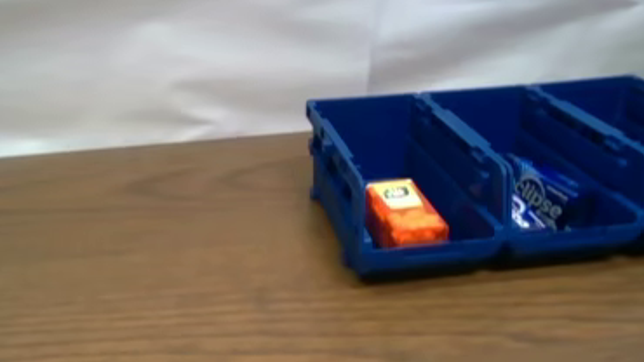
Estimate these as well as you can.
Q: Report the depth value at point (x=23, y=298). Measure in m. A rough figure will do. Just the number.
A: 0.37
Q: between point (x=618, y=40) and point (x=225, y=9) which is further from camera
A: point (x=618, y=40)
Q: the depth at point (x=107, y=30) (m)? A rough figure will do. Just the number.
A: 0.54
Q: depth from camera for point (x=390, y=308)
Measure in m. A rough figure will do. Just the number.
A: 0.38
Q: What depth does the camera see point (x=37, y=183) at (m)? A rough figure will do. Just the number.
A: 0.52
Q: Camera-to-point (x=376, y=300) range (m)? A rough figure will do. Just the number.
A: 0.39
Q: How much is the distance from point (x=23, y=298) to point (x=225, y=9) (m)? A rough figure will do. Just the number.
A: 0.33
